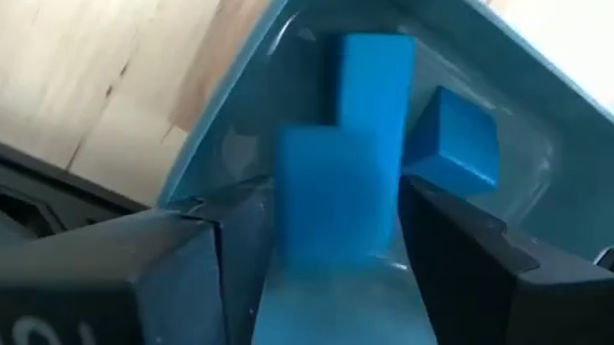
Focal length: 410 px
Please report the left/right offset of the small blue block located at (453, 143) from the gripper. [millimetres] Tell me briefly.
Measured left/right from the fingertips, the small blue block located at (453, 143) sits 42 millimetres right.

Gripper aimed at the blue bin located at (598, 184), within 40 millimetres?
No

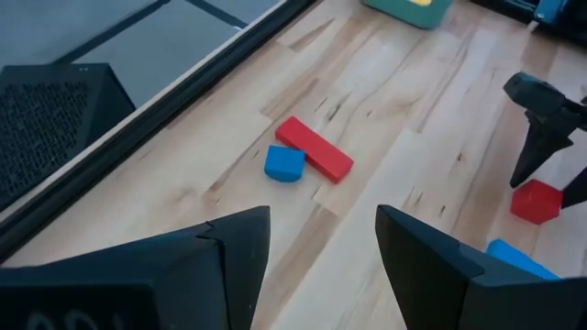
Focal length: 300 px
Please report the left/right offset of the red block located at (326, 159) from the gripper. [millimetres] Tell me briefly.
Measured left/right from the fingertips, the red block located at (326, 159) sits 22 millimetres right.

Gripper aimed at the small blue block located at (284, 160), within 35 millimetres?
No

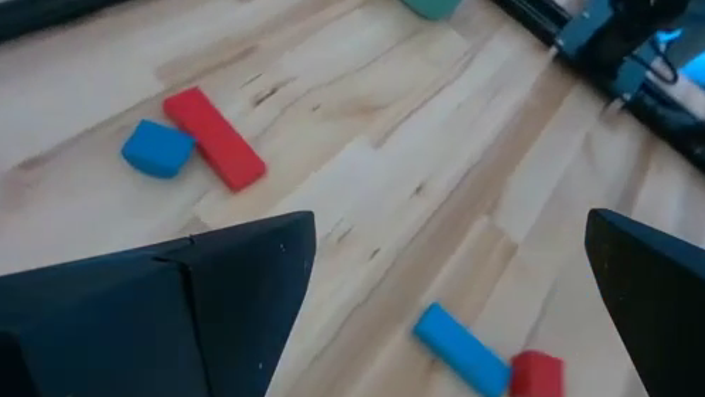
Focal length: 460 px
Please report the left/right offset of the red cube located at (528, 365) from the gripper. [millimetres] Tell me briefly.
Measured left/right from the fingertips, the red cube located at (528, 365) sits 76 millimetres right.

